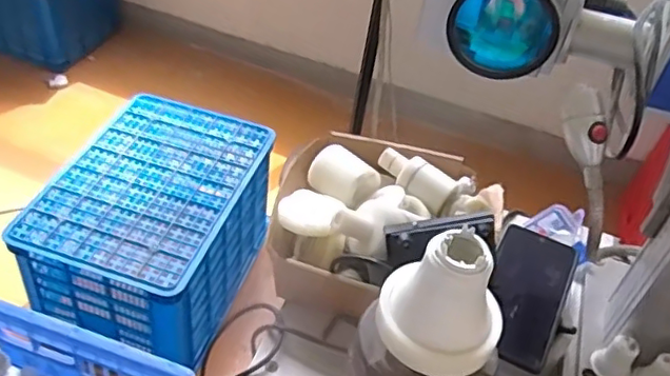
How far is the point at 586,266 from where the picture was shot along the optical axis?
66.9 cm

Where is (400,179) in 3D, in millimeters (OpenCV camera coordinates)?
(75, -10, 711)

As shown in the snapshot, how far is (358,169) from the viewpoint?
685 millimetres

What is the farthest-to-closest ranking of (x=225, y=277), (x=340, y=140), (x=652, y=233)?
(x=225, y=277)
(x=340, y=140)
(x=652, y=233)

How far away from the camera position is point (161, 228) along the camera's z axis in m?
1.356

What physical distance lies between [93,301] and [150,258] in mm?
189

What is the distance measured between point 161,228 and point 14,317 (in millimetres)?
363

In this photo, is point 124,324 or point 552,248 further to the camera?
point 124,324

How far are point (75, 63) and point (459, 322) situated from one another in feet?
8.714

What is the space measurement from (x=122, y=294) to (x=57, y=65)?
1716 mm

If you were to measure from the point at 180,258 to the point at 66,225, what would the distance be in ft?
0.886

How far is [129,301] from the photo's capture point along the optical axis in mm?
1283

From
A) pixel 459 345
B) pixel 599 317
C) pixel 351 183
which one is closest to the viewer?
pixel 459 345

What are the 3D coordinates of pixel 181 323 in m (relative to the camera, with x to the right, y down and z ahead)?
(-0.337, 0.298, 1.340)

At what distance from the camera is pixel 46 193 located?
1.357m

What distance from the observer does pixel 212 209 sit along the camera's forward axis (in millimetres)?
1417

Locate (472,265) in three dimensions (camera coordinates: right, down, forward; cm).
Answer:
(6.3, 3.6, 28.9)

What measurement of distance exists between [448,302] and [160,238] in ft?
3.682

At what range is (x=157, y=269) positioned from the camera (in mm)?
1261

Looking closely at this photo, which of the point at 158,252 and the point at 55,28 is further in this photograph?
the point at 55,28

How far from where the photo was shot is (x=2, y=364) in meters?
1.094

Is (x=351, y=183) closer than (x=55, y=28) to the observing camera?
Yes

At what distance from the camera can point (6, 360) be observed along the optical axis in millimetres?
1097
